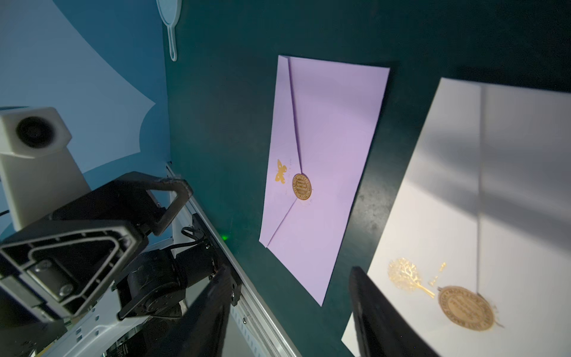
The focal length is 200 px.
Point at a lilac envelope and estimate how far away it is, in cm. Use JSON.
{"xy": [328, 99], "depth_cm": 16.4}
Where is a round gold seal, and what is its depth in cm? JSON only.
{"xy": [300, 182], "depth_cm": 20.5}
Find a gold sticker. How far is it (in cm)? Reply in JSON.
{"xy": [464, 306], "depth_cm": 12.2}
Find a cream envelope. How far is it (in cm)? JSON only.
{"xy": [480, 212], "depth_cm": 10.9}
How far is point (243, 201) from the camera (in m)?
0.300
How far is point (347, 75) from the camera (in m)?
0.149
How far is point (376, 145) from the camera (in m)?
0.144
